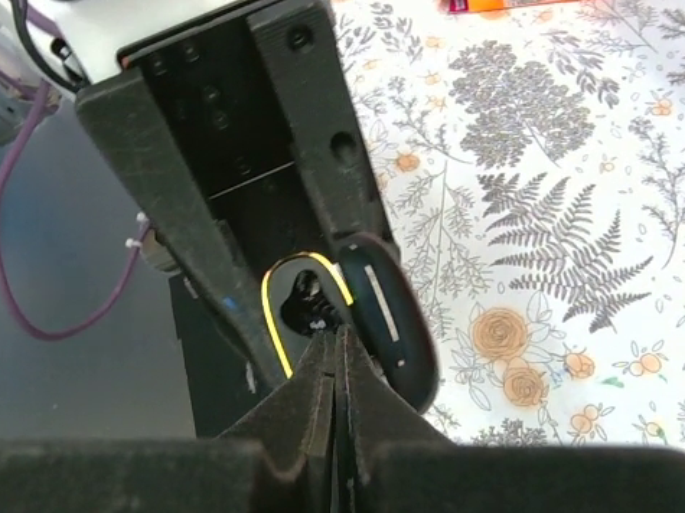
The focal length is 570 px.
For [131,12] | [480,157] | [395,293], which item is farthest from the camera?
[480,157]

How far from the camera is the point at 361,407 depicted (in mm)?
92

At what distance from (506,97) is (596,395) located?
265 millimetres

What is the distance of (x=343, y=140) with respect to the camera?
0.171m

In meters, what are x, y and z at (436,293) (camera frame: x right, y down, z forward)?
(0.072, 0.028, 0.435)

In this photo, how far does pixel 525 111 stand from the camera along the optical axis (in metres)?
0.485

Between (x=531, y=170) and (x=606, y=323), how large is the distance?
0.454ft

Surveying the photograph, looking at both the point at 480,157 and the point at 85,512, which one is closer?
the point at 85,512

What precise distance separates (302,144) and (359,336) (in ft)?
0.195

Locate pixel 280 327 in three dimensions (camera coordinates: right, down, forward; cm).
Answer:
(-1.7, 2.0, 16.0)

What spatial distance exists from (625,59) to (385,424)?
0.494 metres

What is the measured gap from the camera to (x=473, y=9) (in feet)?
1.798

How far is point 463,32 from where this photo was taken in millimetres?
547

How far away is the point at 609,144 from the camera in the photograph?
0.447 metres

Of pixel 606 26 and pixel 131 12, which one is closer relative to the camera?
pixel 131 12

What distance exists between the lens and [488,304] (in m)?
0.419

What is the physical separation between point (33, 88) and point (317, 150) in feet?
2.204

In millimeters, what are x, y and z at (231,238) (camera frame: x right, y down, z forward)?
(-33, -5, 171)

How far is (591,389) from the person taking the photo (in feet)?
1.217

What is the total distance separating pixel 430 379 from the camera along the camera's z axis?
13.8cm

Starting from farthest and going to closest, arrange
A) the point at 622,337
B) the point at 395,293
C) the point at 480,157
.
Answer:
the point at 480,157
the point at 622,337
the point at 395,293

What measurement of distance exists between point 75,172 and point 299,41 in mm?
549

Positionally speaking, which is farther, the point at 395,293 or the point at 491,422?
the point at 491,422
